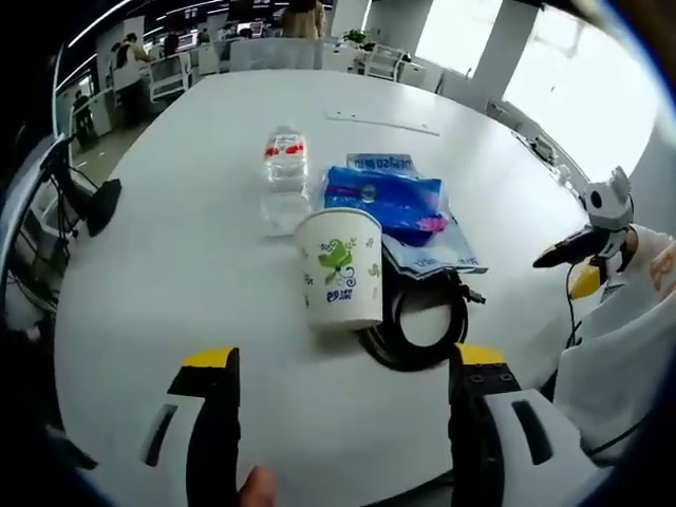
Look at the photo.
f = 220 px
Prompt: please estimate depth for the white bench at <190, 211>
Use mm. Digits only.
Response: 216

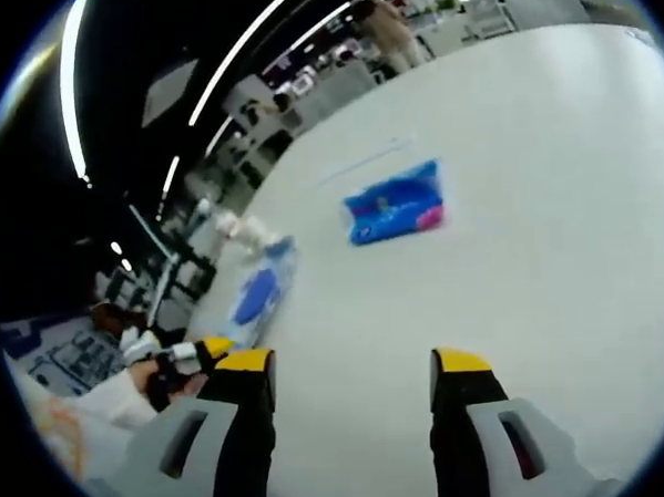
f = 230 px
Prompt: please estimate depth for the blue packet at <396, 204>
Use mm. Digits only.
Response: 271

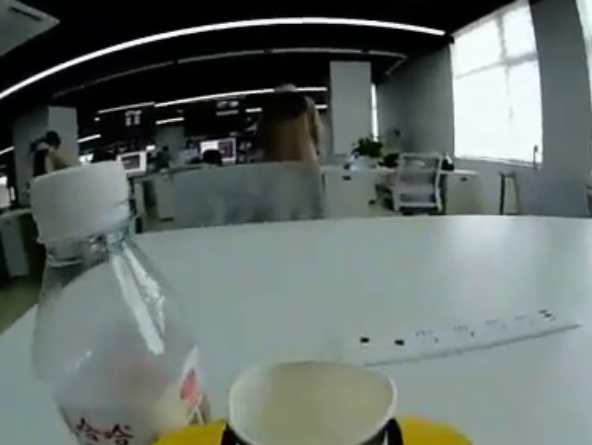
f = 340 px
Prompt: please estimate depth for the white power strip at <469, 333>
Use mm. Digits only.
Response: 288

